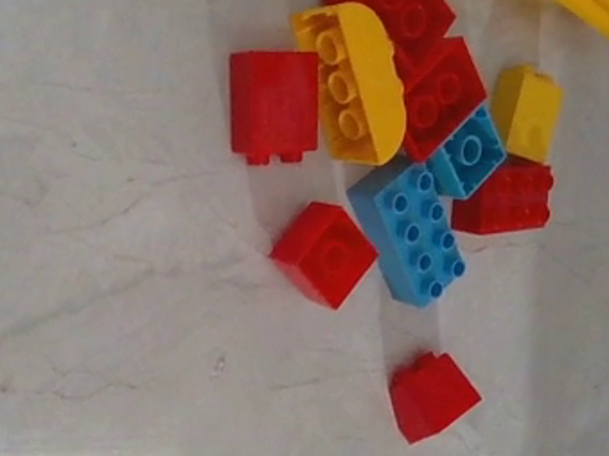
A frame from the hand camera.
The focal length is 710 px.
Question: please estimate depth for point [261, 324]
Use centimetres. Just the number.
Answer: 30.3

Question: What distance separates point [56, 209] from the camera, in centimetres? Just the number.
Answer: 24.3

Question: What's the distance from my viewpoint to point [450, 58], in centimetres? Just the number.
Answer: 31.5

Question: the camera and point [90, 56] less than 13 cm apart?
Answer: No.

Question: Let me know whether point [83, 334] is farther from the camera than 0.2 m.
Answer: Yes.

